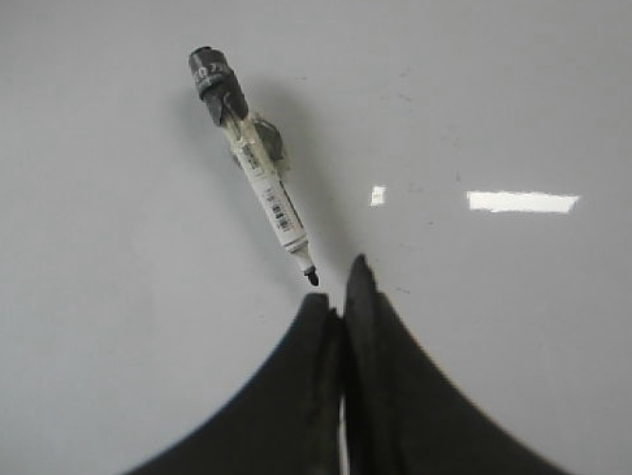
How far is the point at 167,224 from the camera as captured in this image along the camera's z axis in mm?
355

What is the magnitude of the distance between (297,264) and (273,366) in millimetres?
259

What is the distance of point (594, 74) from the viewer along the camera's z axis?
0.350 meters

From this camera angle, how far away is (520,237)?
34.9cm

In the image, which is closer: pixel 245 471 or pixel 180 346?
pixel 245 471

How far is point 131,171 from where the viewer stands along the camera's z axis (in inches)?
13.98

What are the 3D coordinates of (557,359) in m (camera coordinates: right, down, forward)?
(0.131, 0.066, 0.347)

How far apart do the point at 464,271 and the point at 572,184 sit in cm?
7.8

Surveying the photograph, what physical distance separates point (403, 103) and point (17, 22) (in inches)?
8.61

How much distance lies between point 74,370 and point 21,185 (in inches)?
4.08

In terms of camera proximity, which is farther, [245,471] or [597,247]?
[597,247]

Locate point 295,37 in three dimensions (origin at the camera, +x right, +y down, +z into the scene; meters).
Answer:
(-0.011, -0.113, 0.355)

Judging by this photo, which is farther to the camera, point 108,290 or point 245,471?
point 108,290

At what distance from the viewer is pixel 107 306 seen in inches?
13.98

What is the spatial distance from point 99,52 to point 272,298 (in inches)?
6.56

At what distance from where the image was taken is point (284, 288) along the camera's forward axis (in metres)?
0.353

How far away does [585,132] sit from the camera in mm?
349

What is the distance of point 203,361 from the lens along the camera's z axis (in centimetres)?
35.4

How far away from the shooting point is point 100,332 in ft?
1.165

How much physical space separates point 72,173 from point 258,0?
0.140 m

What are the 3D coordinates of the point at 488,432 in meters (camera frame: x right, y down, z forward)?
(0.020, 0.023, 0.075)
